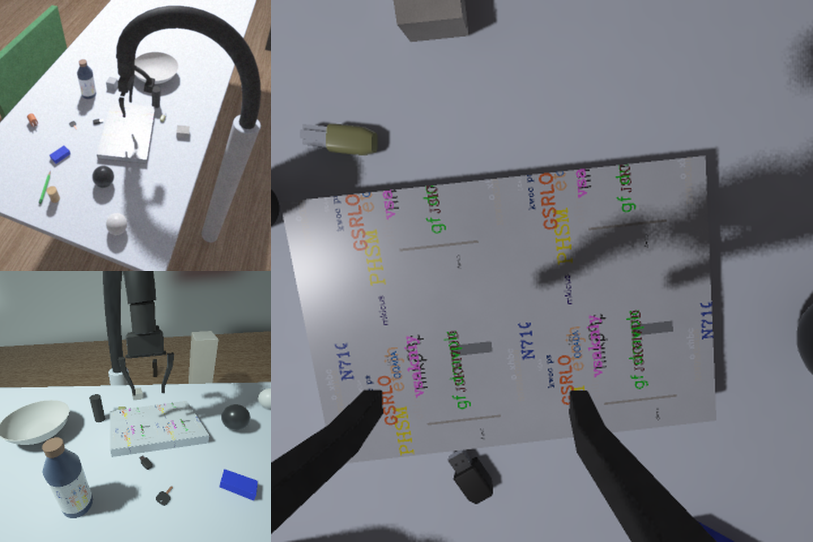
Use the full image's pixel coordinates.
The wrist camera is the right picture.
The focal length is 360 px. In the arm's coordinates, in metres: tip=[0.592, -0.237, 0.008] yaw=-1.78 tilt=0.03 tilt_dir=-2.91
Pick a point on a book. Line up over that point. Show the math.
Book: at (510, 305)
Spot straight below the gripper: (494, 313)
Gap right in the picture ~ 0.010 m
Gap up in the picture ~ 0.006 m
Picture right, in the arm's axes = (cos(yaw), sin(yaw)) = (cos(-1.78), sin(-1.78)) = (-0.208, -0.978)
Picture up, in the arm's axes = (-sin(yaw), cos(yaw)) = (0.978, -0.208)
Move = gap right * picture right + gap up * picture up = 0.010 * (-0.208, -0.978) + 0.006 * (0.978, -0.208) = (0.004, -0.011) m
Goal = tip + move = (0.592, -0.237) + (0.004, -0.011) = (0.596, -0.248) m
Distance to move = sqrt(0.004**2 + (-0.011)**2) = 0.012 m
Lined up to begin with (within 0.02 m)? 0.012 < 0.02, so yes
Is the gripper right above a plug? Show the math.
Plug: at (471, 477)
Spot straight below the gripper: (494, 313)
Gap right in the picture ~ -0.017 m
Gap up in the picture ~ -0.118 m
Picture right, in the arm's axes = (cos(yaw), sin(yaw)) = (cos(-1.78), sin(-1.78)) = (-0.208, -0.978)
Picture up, in the arm's axes = (-sin(yaw), cos(yaw)) = (0.978, -0.208)
Move = gap right * picture right + gap up * picture up = -0.017 * (-0.208, -0.978) + (-0.118) * (0.978, -0.208) = (-0.112, 0.041) m
Goal = tip + move = (0.592, -0.237) + (-0.112, 0.041) = (0.480, -0.196) m
Distance to move = sqrt((-0.112)**2 + 0.041**2) = 0.119 m
Lined up (within 0.02 m)? 0.119 >= 0.02, so no
